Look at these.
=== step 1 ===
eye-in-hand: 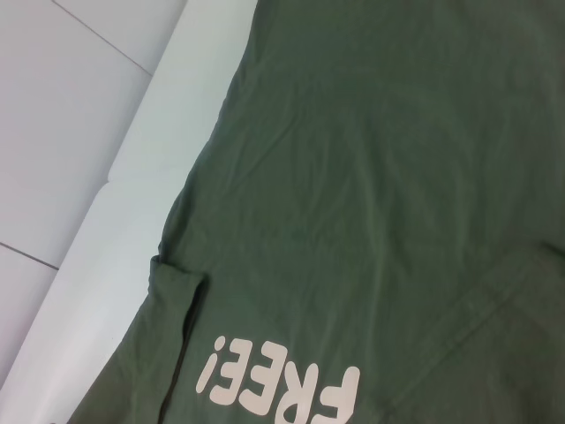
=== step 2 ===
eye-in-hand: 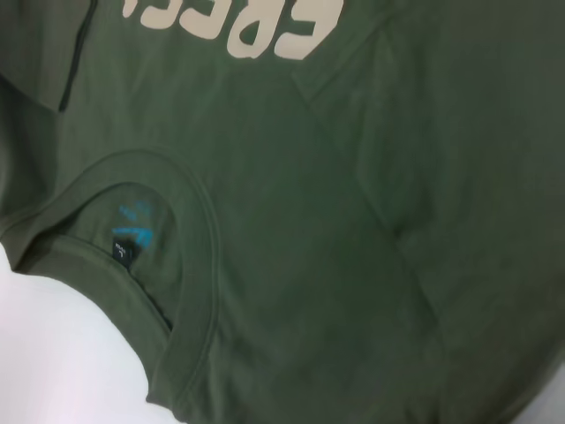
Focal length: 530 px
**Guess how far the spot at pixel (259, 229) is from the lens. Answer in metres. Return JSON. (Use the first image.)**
{"result_m": 0.510}

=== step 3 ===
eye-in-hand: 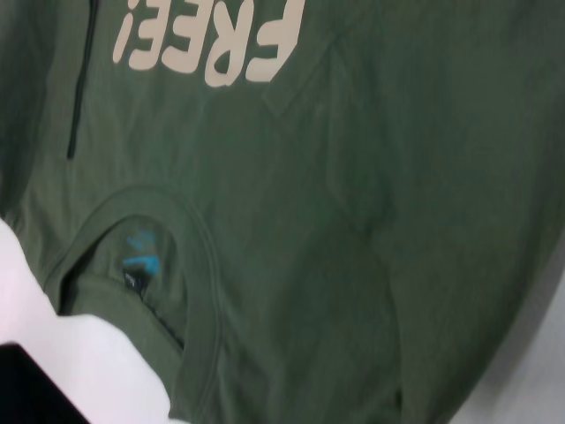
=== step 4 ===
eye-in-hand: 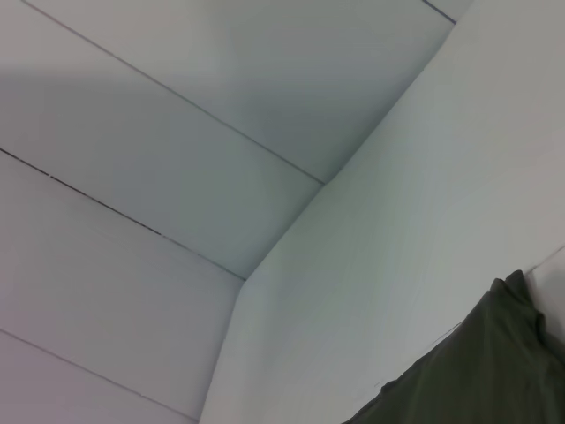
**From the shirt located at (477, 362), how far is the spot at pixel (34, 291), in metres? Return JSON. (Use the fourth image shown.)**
{"result_m": 0.918}

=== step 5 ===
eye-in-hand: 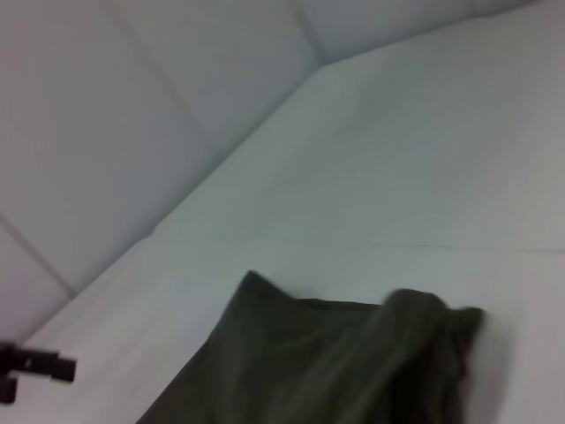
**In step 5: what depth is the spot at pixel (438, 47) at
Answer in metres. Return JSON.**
{"result_m": 0.993}

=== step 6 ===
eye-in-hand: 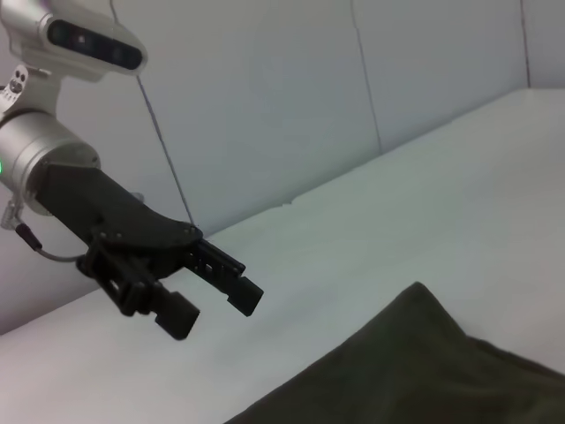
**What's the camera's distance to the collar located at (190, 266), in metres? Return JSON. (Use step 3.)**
{"result_m": 0.308}

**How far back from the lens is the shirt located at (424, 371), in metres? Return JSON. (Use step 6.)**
{"result_m": 0.431}

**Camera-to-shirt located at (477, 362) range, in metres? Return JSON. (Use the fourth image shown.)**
{"result_m": 0.414}

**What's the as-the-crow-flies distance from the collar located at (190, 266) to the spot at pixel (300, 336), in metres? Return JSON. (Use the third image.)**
{"result_m": 0.087}

